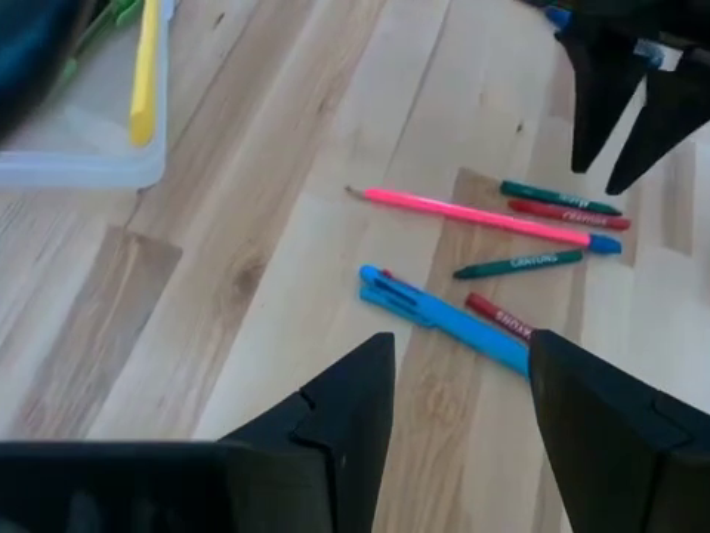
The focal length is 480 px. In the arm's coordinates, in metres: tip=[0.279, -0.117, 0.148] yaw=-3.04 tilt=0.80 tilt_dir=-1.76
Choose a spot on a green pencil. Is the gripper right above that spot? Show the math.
Green pencil: at (515, 190)
Going straight down, the gripper lands at: (356, 423)
Offset right in the image ≈ 0.095 m
Offset up in the image ≈ 0.148 m
Image right, in the arm's axes = (cos(yaw), sin(yaw)) = (cos(-3.04), sin(-3.04)) = (-0.995, -0.101)
Image up, in the arm's axes = (-sin(yaw), cos(yaw)) = (0.101, -0.995)
Move = offset right × image right + offset up × image up = 0.095 × (-0.995, -0.101) + 0.148 × (0.101, -0.995) = (-0.080, -0.157) m
New position = tip + move = (0.279, -0.117) + (-0.080, -0.157) = (0.199, -0.274) m
Distance to move = √((-0.080)² + (-0.157)²) = 0.176 m
Lined up (within 0.02 m)? 0.176 ≥ 0.02, so no
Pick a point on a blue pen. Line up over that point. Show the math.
Blue pen: at (394, 295)
Going straight down, the gripper lands at: (356, 423)
Offset right in the image ≈ 0.015 m
Offset up in the image ≈ 0.068 m
Image right, in the arm's axes = (cos(yaw), sin(yaw)) = (cos(-3.04), sin(-3.04)) = (-0.995, -0.101)
Image up, in the arm's axes = (-sin(yaw), cos(yaw)) = (0.101, -0.995)
Move = offset right × image right + offset up × image up = 0.015 × (-0.995, -0.101) + 0.068 × (0.101, -0.995) = (-0.008, -0.069) m
New position = tip + move = (0.279, -0.117) + (-0.008, -0.069) = (0.271, -0.186) m
Distance to move = √((-0.008)² + (-0.069)²) = 0.069 m
Lined up already (within 0.02 m)? 0.069 ≥ 0.02, so no
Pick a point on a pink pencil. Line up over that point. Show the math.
Pink pencil: at (598, 243)
Going straight down, the gripper lands at: (356, 423)
Offset right in the image ≈ 0.148 m
Offset up in the image ≈ 0.115 m
Image right, in the arm's axes = (cos(yaw), sin(yaw)) = (cos(-3.04), sin(-3.04)) = (-0.995, -0.101)
Image up, in the arm's axes = (-sin(yaw), cos(yaw)) = (0.101, -0.995)
Move = offset right × image right + offset up × image up = 0.148 × (-0.995, -0.101) + 0.115 × (0.101, -0.995) = (-0.136, -0.129) m
New position = tip + move = (0.279, -0.117) + (-0.136, -0.129) = (0.143, -0.246) m
Distance to move = √((-0.136)² + (-0.129)²) = 0.187 m
Lined up already (within 0.02 m)? 0.187 ≥ 0.02, so no
